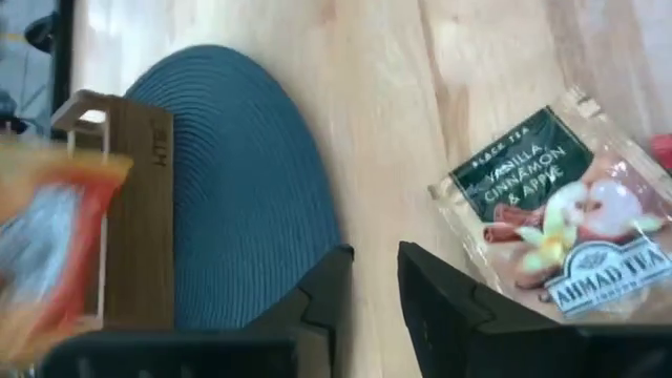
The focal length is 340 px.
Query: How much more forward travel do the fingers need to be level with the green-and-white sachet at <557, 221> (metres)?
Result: Roughly 0.013 metres.
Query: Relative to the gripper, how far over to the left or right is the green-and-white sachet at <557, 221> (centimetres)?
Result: Right by 6.8 centimetres.
